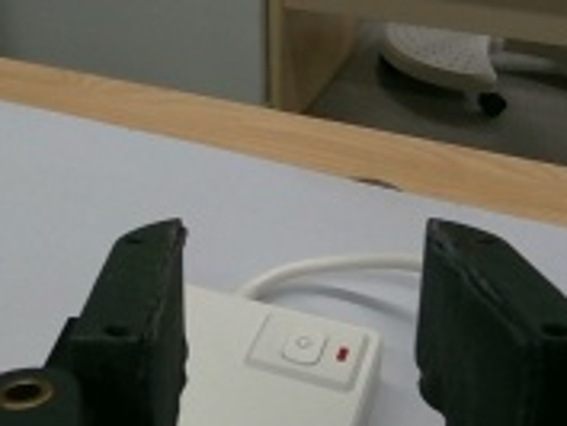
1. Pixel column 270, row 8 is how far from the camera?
Somewhere near 146.9 cm.
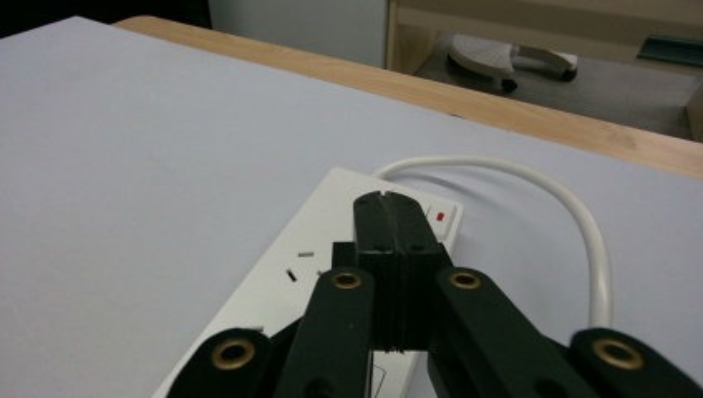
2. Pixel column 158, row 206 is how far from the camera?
Somewhere near 23.7 cm.
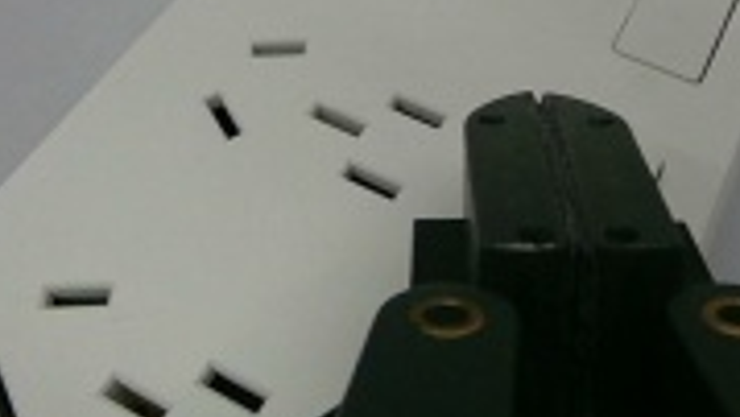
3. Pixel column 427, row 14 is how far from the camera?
Somewhere near 13.1 cm.
